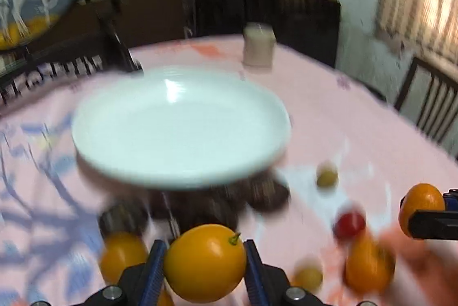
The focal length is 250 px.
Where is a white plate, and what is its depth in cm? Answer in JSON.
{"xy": [180, 129], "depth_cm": 30.1}
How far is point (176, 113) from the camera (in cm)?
33.0
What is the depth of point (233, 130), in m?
0.303
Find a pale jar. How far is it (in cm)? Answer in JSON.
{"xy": [258, 46], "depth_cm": 43.8}
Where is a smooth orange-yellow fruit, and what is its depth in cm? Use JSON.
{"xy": [205, 264], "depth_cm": 9.5}
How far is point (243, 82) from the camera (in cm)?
34.9
